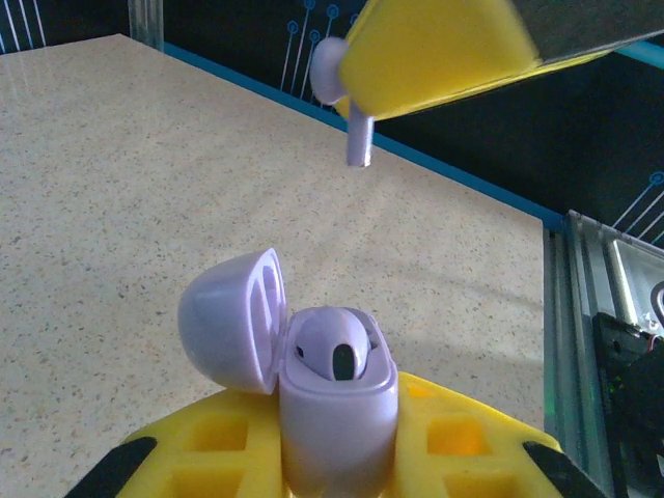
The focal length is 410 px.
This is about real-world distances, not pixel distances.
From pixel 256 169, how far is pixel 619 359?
408mm

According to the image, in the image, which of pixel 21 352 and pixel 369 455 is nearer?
pixel 369 455

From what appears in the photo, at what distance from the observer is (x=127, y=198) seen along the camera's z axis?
1.208 ft

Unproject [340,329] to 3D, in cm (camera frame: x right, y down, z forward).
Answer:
(0.1, 1.3, 6.5)

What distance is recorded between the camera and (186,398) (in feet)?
0.82

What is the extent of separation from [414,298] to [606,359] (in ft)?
0.60

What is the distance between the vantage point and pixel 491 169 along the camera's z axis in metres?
0.59

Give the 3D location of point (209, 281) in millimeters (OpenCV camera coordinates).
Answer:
(-20, 5, 67)

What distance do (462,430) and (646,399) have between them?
0.34 metres

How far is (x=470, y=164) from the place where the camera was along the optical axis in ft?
1.96

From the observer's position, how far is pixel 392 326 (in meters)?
0.34

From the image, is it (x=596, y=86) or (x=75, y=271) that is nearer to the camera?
(x=75, y=271)

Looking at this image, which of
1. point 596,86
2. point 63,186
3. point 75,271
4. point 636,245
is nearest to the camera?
point 75,271

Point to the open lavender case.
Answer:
[337, 410]

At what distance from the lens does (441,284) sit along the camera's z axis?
15.38 inches

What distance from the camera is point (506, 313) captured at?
0.38 metres

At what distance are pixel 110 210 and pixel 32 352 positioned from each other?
14.4 cm

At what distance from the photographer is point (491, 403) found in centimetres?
30.5
